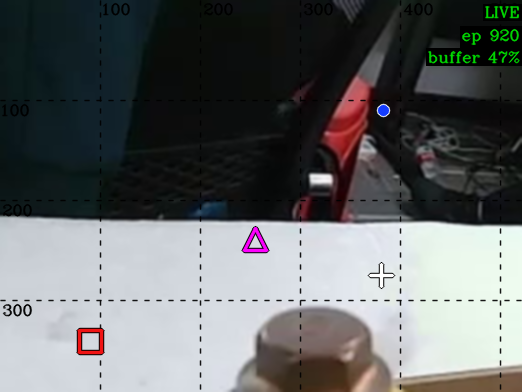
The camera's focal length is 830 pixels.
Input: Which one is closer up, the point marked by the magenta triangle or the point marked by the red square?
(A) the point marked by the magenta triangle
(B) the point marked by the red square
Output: B
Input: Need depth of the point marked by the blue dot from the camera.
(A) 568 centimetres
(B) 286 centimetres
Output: B
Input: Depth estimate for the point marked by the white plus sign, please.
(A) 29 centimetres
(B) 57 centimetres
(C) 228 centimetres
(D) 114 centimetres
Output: B
